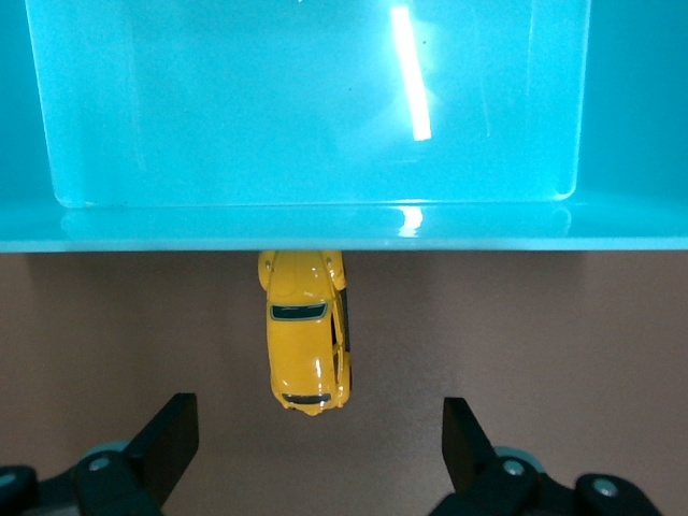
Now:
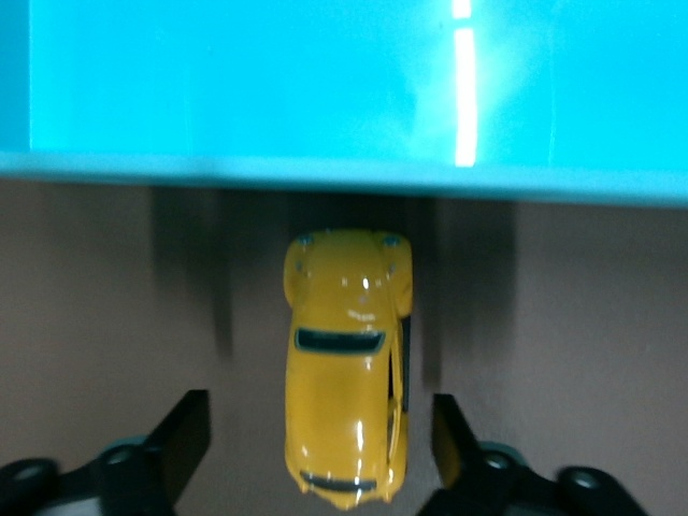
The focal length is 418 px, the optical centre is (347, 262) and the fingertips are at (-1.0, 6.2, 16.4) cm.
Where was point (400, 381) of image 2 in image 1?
[341, 331]
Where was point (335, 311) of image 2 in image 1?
[294, 292]
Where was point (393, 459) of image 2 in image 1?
[341, 381]
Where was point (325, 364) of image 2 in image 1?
[291, 327]
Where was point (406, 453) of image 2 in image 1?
[350, 377]
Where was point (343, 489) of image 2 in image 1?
[311, 402]
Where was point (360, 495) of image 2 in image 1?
[322, 404]
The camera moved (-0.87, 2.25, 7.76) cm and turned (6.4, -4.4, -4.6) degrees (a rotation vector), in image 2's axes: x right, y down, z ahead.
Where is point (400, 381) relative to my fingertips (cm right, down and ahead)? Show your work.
Same point in image 1: (341, 331)
Lens distortion: small
Corrected for the turn = (341, 331) rotated by (-6.4, 4.4, 4.6) degrees = (366, 381)
Disparity in x = 366 - 400 = -34 px
Pixels from centre = 366 - 347 = 19 px
Depth = (focal length * move right - pixels from centre * move ahead) / disparity = (418 * (-0.87) - 19 * 7.76) / (-34) = (-363.66 - 147.44) / (-34) = -511.1 / (-34) = 15.0 cm
Right of the camera = (x - centre x) * depth / focal length = (400 - 347) * 15.0 / 418 = 1.9 cm
Down from the camera = (y - centre y) * depth / focal length = (381 - 262) * 15.0 / 418 = 4.3 cm
From the fingertips = (right, down, depth) - fingertips = (1.9, 4.3, 15.0) - (-1.0, 6.2, 16.4) = (2.9, -1.9, -1.4) cm
Is that point where the fingertips would close? no
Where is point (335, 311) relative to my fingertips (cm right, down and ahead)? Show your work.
Same point in image 1: (294, 292)
Lens distortion: small
Corrected for the turn = (294, 292) rotated by (-6.4, 4.4, 4.6) degrees = (322, 336)
Disparity in y = 336 - 311 = 25 px
Pixels from centre = 336 - 262 = 74 px
Depth = (focal length * move down - pixels from centre * move ahead) / disparity = (418 * 2.25 - 74 * 7.76) / 25 = (940.5 - 574.24) / 25 = 366.26 / 25 = 14.7 cm
Right of the camera = (x - centre x) * depth / focal length = (335 - 347) * 14.7 / 418 = -0.4 cm
Down from the camera = (y - centre y) * depth / focal length = (311 - 262) * 14.7 / 418 = 1.7 cm
From the fingertips = (right, down, depth) - fingertips = (-0.4, 1.7, 14.7) - (-1.0, 6.2, 16.4) = (0.6, -4.5, -1.7) cm
Is that point where the fingertips would close? no
